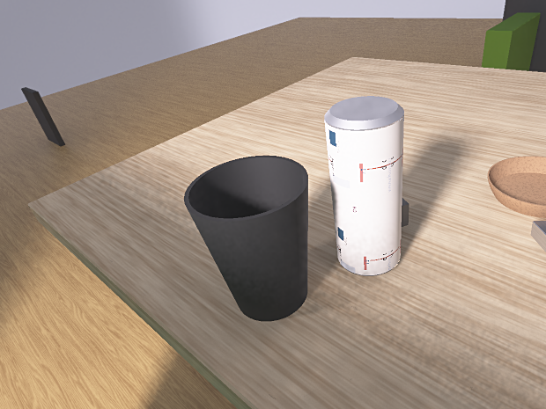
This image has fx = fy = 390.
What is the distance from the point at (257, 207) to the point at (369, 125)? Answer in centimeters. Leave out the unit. 11.3
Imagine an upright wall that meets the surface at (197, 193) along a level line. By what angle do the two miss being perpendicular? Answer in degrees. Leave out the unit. 83
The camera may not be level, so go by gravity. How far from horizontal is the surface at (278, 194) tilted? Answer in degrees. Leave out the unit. 83
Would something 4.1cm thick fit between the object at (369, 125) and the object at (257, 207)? No
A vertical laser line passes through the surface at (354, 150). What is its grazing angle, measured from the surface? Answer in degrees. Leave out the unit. 0
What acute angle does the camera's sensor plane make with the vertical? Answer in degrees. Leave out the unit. 33
